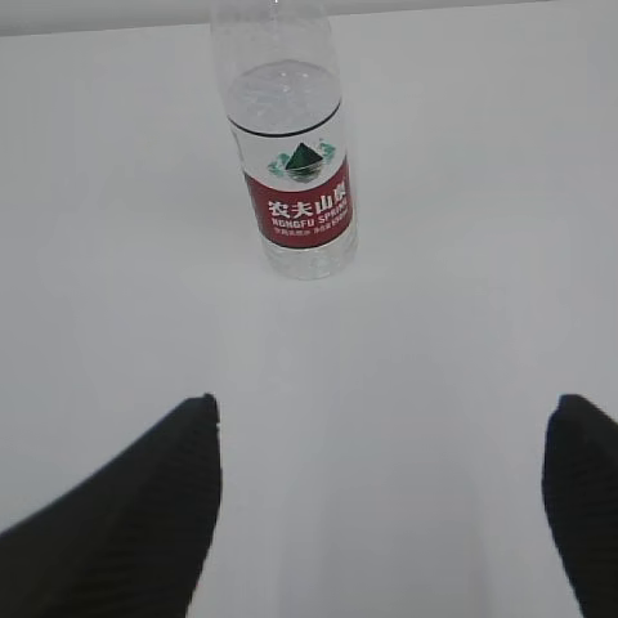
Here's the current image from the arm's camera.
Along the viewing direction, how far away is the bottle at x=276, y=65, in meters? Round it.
0.31
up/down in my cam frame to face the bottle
up
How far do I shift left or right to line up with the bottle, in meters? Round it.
left: 0.04
